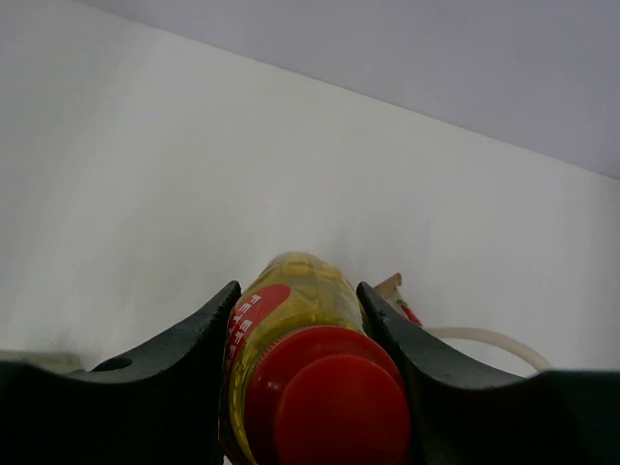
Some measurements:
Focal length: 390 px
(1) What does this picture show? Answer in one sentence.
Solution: It shows a yellowish bottle with a red cap held between the dark fingers of a gripper, in front of a plain white surface.
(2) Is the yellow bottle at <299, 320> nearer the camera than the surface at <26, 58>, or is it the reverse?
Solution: yellow bottle at <299, 320>
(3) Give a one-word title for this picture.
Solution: Bottle
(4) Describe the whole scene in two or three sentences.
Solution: A dark gripper holds a yellowish bottle with a red cap, which points toward the camera. Behind it is a plain white surface, with a greyish area beyond its edge at the top. A pale, curved, cord-like thing and a small brown and red item are partly visible to the right of the bottle.
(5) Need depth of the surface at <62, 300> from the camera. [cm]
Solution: 47.0
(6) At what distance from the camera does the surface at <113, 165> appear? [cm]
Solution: 53.2
